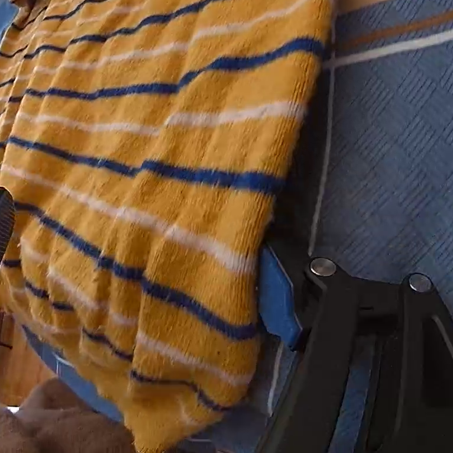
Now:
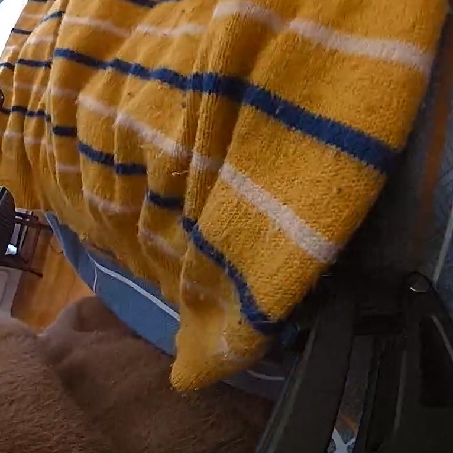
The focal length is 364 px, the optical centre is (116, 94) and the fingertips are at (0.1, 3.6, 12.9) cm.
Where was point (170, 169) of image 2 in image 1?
[88, 317]
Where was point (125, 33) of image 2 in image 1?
[54, 186]
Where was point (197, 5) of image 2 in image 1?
[106, 181]
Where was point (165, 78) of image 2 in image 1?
[82, 247]
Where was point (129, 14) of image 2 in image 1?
[55, 169]
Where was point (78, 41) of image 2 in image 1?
[16, 191]
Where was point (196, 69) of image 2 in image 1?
[105, 252]
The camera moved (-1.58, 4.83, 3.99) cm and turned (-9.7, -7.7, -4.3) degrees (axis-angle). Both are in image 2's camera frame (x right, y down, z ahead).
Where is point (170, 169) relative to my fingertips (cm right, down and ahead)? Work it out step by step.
Same point in image 1: (88, 317)
Lens distortion: too large to triangulate
Estimated depth ~ 11.6 cm
Right of the camera = (x - centre x) * depth / focal length = (170 - 116) * 11.6 / 364 = 1.7 cm
Down from the camera = (y - centre y) * depth / focal length = (169 - 94) * 11.6 / 364 = 2.4 cm
Offset = (right, down, depth) - fingertips = (1.7, 2.4, 11.6) - (0.1, 3.6, 12.9) = (1.6, -1.2, -1.3) cm
Would closing now pinch that exact spot? maybe
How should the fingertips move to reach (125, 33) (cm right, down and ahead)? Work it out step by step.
Same point in image 1: (54, 186)
Lens distortion: small
Without the rotation = (54, 186) rotated by (9.7, 7.7, 4.3) degrees = (100, 119)
Shift in y = 119 - 33 = 86 px
Pixels from centre = 119 - 94 = 25 px
Depth = (focal length * move down - pixels from centre * move ahead) / shift = (364 * 4.83 - 25 * 3.99) / 86 = (1758.12 - 99.75) / 86 = 1658.37 / 86 = 19.3 cm
Right of the camera = (x - centre x) * depth / focal length = (125 - 116) * 19.3 / 364 = 0.5 cm
Down from the camera = (y - centre y) * depth / focal length = (33 - 94) * 19.3 / 364 = -3.2 cm
Offset = (right, down, depth) - fingertips = (0.5, -3.2, 19.3) - (0.1, 3.6, 12.9) = (0.4, -6.8, 6.4) cm
Would closing now pinch that exact spot? no
